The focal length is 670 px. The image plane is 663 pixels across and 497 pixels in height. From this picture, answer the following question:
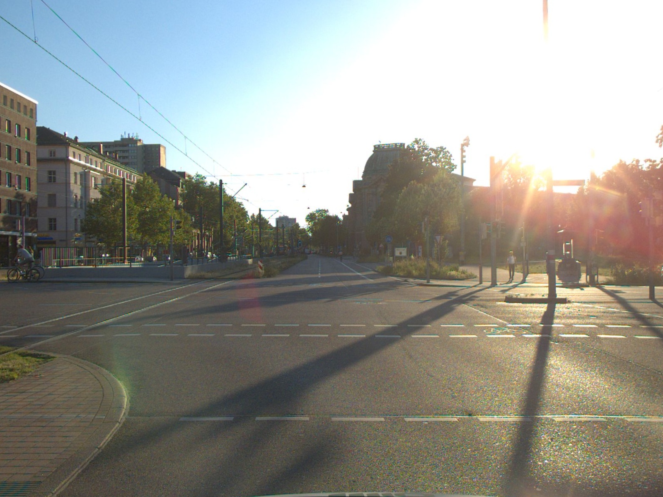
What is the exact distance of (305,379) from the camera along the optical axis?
819 cm

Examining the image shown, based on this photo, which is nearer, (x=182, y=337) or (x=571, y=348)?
(x=571, y=348)

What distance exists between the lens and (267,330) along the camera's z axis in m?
13.3

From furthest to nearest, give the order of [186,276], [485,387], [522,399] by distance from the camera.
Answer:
[186,276] > [485,387] > [522,399]

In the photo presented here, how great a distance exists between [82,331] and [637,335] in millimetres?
10755

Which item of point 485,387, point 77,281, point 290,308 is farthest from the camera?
point 77,281

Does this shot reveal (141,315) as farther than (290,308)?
No

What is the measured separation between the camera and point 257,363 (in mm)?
9284

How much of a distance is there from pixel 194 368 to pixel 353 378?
2.24 m

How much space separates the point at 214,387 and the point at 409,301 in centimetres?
1399

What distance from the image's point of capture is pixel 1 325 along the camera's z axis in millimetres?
14814

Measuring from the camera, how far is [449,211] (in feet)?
163

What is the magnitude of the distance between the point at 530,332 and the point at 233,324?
20.3 feet

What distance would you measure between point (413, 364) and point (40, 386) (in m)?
4.73

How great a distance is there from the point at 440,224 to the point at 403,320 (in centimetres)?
3622

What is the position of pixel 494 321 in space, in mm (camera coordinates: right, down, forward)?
(3620, 1547, 14769)

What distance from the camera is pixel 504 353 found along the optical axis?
1024cm

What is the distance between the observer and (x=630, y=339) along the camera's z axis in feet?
38.5

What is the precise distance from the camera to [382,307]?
1881 cm

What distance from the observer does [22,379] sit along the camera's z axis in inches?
319

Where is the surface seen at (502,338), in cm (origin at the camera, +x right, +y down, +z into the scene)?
(304, 154, 1188)

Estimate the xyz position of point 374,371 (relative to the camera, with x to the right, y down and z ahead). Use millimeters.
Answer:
(563, 1524, 8680)
